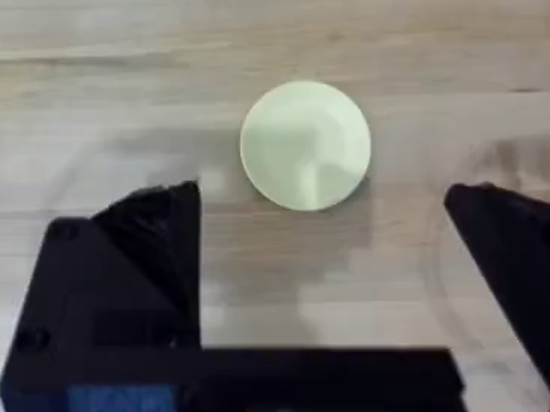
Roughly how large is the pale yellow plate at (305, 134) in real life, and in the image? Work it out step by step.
True span ≈ 11.4 cm
Edge pixels: (241, 145), (370, 145)
Span in the image = 370 - 241 = 129 px
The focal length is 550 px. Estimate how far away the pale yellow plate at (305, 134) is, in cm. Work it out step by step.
Depth = focal length × true span / span in the image = 550 × 11.4 / 129 = 48.6 cm
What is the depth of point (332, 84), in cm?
49.4
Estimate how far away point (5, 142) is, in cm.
49.1
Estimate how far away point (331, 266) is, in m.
0.483
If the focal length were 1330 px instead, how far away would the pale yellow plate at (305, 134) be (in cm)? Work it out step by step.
Depth = focal length × true span / span in the image = 1330 × 11.4 / 129 = 117.5 cm
